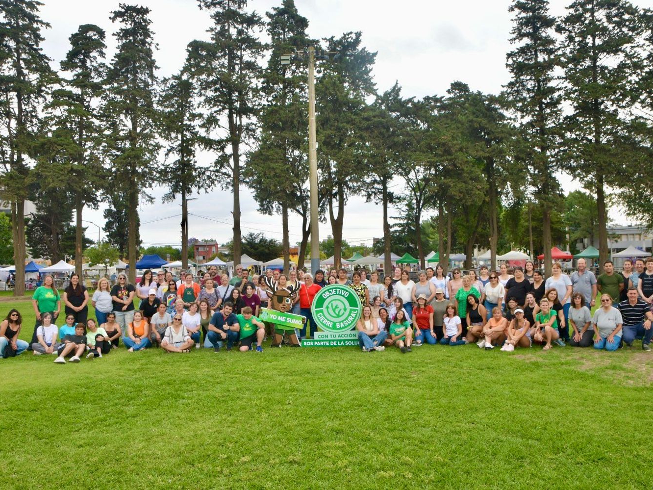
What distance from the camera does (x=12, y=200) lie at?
29341 millimetres

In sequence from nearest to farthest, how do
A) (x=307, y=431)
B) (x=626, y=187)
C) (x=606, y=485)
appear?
(x=606, y=485) → (x=307, y=431) → (x=626, y=187)

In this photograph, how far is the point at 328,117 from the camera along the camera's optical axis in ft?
96.9

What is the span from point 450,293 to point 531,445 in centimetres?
614

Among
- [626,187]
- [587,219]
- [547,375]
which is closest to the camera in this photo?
[547,375]

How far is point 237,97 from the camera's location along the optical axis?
31003mm

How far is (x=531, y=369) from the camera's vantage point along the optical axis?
7587 mm

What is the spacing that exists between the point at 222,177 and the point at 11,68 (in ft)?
46.0

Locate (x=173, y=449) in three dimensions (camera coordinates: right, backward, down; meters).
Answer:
(-1.53, -4.93, 2.04)

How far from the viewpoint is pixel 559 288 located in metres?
9.65

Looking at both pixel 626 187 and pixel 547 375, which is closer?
pixel 547 375

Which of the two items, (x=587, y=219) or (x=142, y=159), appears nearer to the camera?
(x=142, y=159)

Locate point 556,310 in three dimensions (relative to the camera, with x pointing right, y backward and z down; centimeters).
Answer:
(454, -948, 129)

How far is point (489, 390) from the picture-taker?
6465 mm

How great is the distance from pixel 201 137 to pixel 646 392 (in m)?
30.1

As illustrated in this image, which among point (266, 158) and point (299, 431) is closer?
point (299, 431)

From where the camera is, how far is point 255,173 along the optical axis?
29.6 metres

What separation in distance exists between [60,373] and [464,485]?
687 centimetres

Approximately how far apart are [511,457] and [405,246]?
2225 inches

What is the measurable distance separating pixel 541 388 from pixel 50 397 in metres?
6.67

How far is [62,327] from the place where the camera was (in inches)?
396

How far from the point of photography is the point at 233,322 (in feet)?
33.2

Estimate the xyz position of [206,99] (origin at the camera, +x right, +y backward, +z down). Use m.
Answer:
(-7.59, -31.23, -9.25)
